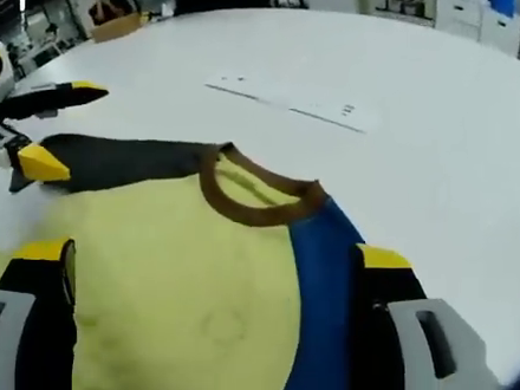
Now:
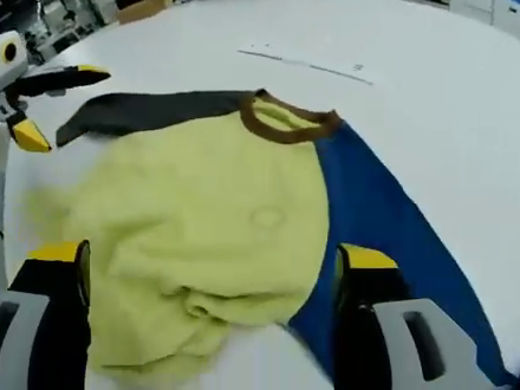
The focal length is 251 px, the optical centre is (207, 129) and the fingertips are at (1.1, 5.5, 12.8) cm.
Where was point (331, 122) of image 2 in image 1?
[313, 196]
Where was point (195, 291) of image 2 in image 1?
out of view
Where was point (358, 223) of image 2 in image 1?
[334, 338]
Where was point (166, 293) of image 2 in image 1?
out of view
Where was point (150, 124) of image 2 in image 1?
[102, 181]
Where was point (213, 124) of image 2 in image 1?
[167, 190]
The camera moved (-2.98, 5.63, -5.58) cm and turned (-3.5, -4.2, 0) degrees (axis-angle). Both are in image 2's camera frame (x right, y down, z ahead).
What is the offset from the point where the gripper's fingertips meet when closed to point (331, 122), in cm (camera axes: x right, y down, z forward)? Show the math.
Same point in image 1: (313, 196)
Lens distortion: too large to triangulate
Depth by eye: about 25.8 cm
Right of the camera: about 13.9 cm
Down from the camera: about -0.8 cm
From the fingertips = (right, down, depth) - fingertips = (13.9, -0.8, 25.8) - (1.1, 5.5, 12.8) = (12.8, -6.3, 13.0) cm
Would closing now pinch that exact spot? no
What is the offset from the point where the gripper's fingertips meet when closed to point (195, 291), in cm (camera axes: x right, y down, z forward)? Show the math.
Same point in image 1: out of view, so can't triangulate
Depth by eye: about 15.3 cm
Right of the camera: about -0.9 cm
Down from the camera: about 11.6 cm
From the fingertips = (right, down, depth) - fingertips = (-0.9, 11.6, 15.3) - (1.1, 5.5, 12.8) = (-2.0, 6.1, 2.5) cm
Would closing now pinch that exact spot? no
